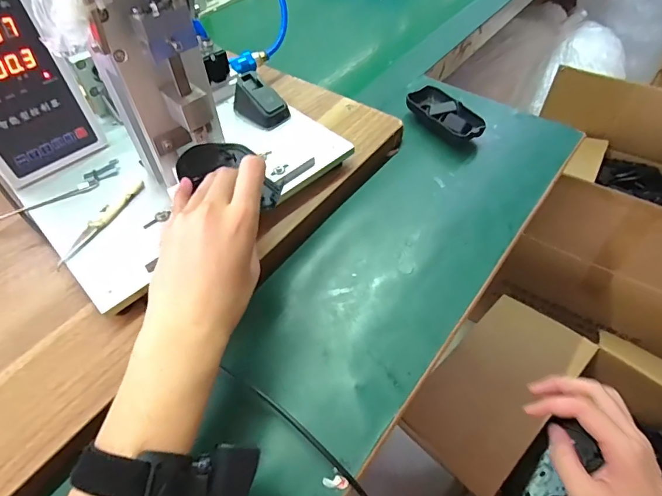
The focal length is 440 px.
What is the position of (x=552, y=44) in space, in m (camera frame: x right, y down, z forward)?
(0.617, -0.566, 1.212)

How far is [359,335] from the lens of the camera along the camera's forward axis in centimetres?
40.1

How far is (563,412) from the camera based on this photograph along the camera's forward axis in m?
0.368

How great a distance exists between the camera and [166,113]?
1.235ft

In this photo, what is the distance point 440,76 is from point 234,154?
0.459 metres

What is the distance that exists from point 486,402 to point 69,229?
0.645m

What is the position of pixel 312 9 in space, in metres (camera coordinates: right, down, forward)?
(-0.050, -0.641, 1.171)

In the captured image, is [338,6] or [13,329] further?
[338,6]

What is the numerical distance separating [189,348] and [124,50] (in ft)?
0.756

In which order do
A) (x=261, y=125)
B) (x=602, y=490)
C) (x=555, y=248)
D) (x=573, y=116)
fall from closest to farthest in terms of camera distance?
(x=602, y=490) → (x=261, y=125) → (x=555, y=248) → (x=573, y=116)

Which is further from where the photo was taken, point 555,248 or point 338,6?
point 338,6

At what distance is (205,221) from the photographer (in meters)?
0.306

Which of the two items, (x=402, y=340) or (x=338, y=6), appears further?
(x=338, y=6)

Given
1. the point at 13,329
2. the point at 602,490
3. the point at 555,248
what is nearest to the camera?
the point at 602,490

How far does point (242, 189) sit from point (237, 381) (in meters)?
0.164

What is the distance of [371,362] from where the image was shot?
38.5cm

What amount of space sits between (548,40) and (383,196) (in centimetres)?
102.2

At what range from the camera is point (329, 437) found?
0.345 m

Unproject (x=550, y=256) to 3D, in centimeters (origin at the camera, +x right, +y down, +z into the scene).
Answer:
(45.5, 1.8, 90.1)

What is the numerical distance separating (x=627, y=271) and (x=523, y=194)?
0.508m

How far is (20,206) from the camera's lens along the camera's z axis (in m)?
0.448

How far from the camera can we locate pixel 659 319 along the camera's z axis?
89.2 cm

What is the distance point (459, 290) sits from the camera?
0.440m
